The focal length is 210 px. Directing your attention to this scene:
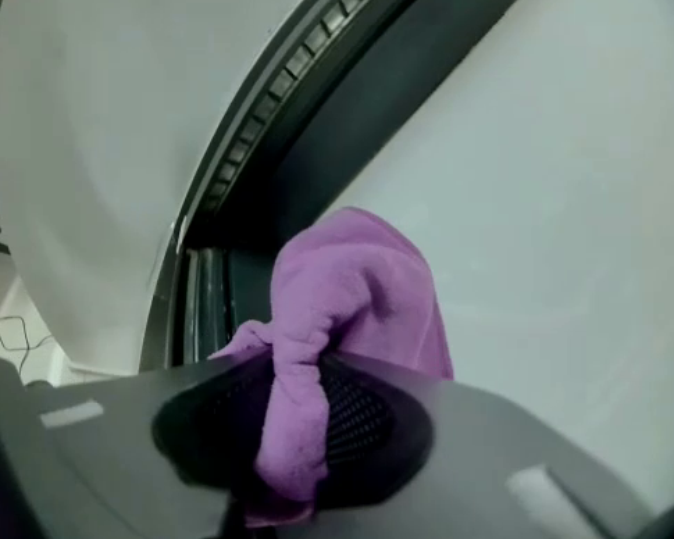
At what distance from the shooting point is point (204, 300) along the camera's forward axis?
0.402 feet

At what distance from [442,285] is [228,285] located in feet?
0.44

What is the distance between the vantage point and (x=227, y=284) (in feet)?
0.45

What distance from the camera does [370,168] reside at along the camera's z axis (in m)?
0.14

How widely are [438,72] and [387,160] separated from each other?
0.07 metres

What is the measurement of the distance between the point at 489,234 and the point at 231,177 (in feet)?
0.49

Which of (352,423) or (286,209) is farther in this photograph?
(286,209)

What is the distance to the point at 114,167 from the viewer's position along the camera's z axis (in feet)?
0.40

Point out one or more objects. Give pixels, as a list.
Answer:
- cloth (346,295)

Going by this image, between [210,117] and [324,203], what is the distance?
13.4 centimetres

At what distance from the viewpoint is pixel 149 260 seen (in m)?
0.22

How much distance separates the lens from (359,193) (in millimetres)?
145

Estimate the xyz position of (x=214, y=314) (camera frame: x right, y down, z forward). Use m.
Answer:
(-0.078, 0.031, 0.121)

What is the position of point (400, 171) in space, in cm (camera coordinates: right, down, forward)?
(4.3, -6.2, 12.7)

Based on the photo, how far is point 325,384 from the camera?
0.317 ft

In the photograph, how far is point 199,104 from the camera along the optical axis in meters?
0.12

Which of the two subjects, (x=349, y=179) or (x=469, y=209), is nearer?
(x=469, y=209)
